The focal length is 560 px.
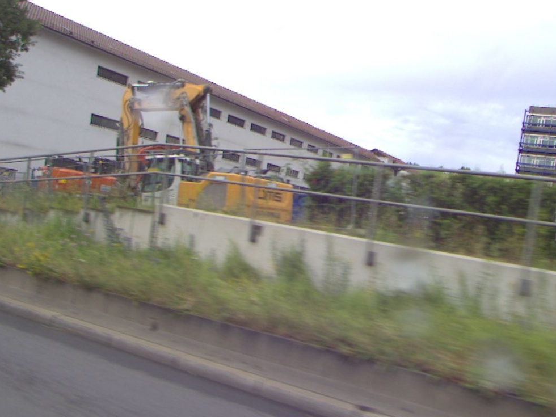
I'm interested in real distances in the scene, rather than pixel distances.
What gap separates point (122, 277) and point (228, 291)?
4.78ft

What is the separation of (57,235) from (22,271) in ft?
5.72

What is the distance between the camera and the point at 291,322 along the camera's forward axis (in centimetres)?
599

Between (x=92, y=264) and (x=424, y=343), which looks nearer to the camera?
(x=424, y=343)

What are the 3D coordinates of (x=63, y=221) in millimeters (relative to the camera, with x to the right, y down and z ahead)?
(-4055, 259, 10991)

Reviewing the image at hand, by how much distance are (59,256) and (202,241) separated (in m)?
2.11

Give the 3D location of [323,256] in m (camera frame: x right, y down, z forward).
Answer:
(0.66, 0.66, 7.88)

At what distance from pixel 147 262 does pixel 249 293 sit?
2.36 metres

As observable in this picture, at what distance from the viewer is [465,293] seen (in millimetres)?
6216

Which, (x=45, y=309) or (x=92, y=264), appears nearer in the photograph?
(x=45, y=309)

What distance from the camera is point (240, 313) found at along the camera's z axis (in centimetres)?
627

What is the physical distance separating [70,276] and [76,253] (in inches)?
21.4

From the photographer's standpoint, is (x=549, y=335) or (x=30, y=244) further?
(x=30, y=244)

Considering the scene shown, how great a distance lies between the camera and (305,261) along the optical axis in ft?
26.2

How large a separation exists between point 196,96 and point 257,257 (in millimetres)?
12880

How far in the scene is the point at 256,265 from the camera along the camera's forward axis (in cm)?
846

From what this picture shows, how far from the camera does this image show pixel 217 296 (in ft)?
22.6

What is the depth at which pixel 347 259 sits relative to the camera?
7.66m

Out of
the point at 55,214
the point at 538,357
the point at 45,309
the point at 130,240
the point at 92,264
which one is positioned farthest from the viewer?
the point at 55,214

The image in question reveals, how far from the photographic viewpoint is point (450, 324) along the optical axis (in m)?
5.87

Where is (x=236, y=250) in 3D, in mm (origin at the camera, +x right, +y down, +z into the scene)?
(-619, 630, 8694)

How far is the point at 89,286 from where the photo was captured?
7.51 meters

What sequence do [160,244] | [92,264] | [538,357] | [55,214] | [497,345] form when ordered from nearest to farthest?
1. [538,357]
2. [497,345]
3. [92,264]
4. [160,244]
5. [55,214]
